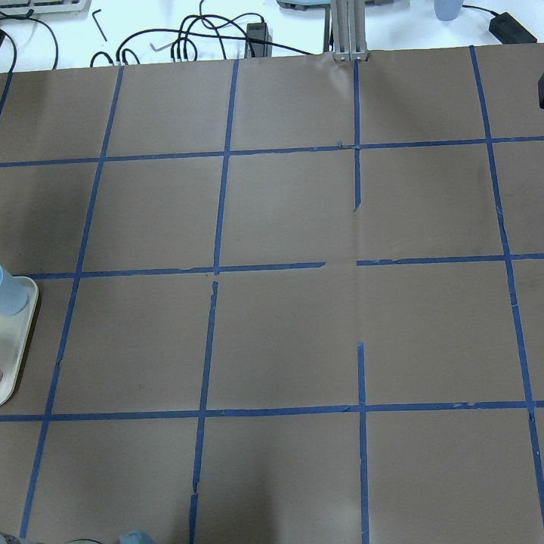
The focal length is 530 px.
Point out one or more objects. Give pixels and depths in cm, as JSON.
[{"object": "black power adapter", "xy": [503, 27], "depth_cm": 116.4}, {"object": "blue cup on desk", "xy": [445, 10], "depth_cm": 118.3}]
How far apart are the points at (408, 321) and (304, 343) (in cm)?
16.8
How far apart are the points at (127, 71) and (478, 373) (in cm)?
91.4
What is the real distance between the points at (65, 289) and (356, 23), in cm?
70.4
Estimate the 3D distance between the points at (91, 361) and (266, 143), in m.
0.486
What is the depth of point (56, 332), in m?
0.864
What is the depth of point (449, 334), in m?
0.826
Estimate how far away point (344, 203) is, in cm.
93.5
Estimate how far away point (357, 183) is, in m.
0.947
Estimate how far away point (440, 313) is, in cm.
83.9
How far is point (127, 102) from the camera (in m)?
1.055
